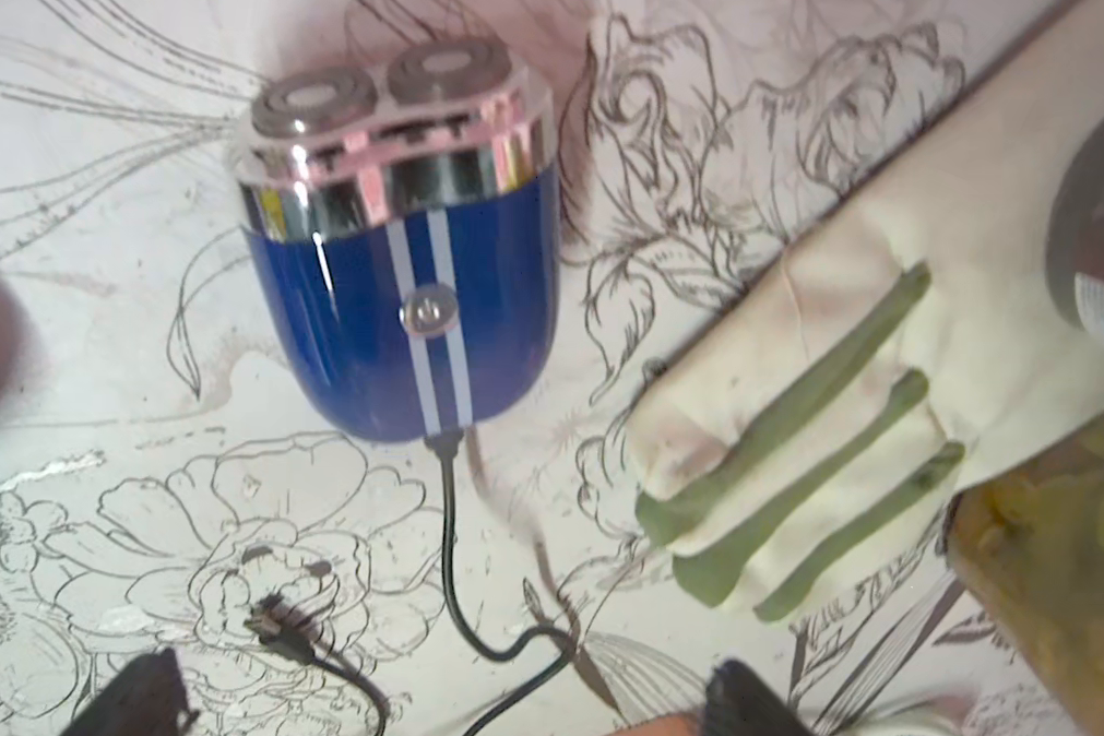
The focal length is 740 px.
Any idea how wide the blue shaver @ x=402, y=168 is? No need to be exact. Around 0.05 m, I'd say.
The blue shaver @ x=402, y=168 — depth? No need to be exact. It's 0.12 m away.
